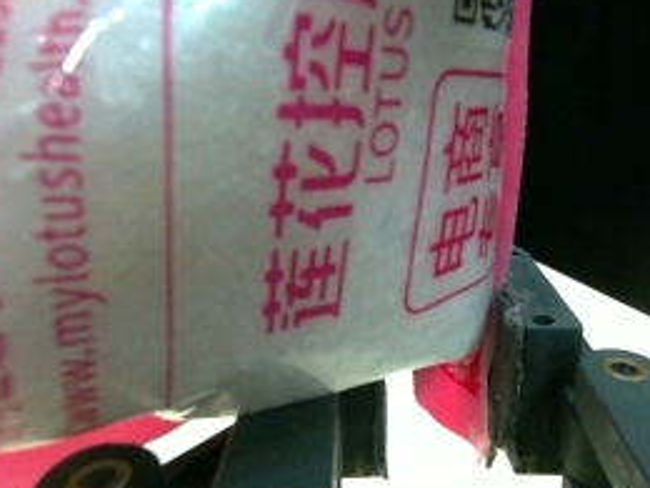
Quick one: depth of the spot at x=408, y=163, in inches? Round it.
2in
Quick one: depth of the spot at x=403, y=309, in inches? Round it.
3in
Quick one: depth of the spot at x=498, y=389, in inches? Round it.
3in
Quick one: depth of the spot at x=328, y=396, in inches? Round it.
3in
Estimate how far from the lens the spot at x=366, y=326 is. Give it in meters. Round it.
0.07m
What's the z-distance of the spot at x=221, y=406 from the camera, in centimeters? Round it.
6cm
